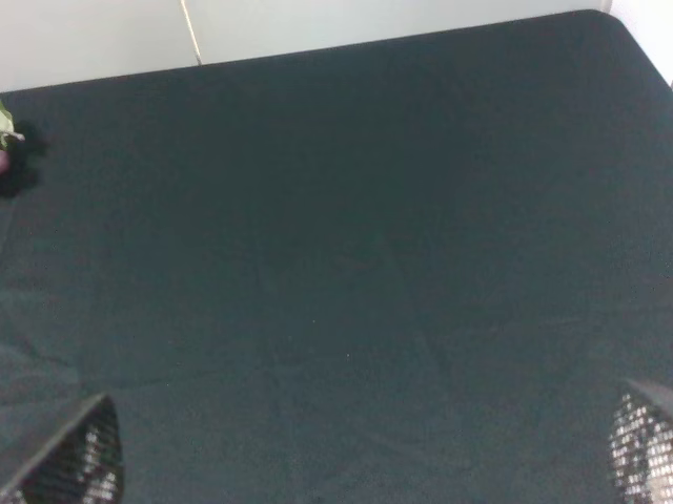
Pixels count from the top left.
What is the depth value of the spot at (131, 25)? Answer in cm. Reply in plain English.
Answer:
The camera is separated from the spot at (131, 25) by 61.7 cm.
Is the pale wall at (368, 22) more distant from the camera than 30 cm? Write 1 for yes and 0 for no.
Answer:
1
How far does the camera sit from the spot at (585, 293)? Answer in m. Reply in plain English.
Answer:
From the viewpoint of this photo, the spot at (585, 293) is 0.434 m away.
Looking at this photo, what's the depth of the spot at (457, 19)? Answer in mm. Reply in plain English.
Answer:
The z-distance from the camera to the spot at (457, 19) is 657 mm.
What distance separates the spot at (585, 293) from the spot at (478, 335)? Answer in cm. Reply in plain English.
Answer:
Going straight from the spot at (585, 293) to the spot at (478, 335) covers 8.1 cm.
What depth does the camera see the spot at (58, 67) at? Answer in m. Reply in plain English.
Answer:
The distance between the lens and the spot at (58, 67) is 0.638 m.
